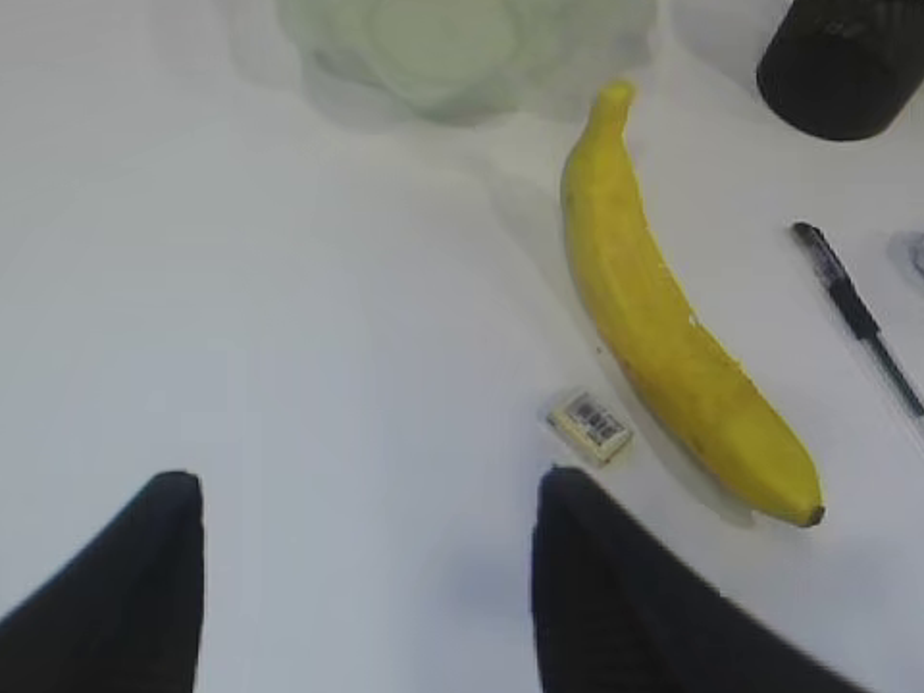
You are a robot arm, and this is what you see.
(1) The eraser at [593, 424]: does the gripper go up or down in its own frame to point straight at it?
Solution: For pointing at the eraser at [593, 424], the required vertical shift in the gripper's frame is down.
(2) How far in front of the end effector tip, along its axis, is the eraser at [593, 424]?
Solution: Depth-wise, along the approach, the eraser at [593, 424] lies in front of the fingers by 27.3cm.
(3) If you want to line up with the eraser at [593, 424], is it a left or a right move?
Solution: To bring the tool in line with the eraser at [593, 424], nudge it right.
